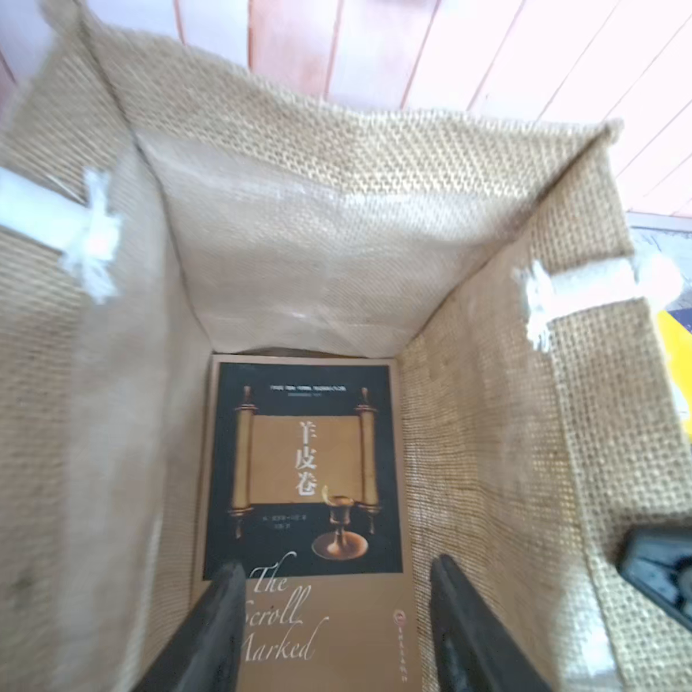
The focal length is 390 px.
From the fingertips, the distance to the canvas bag at pixel (326,229) comes to 11 cm.
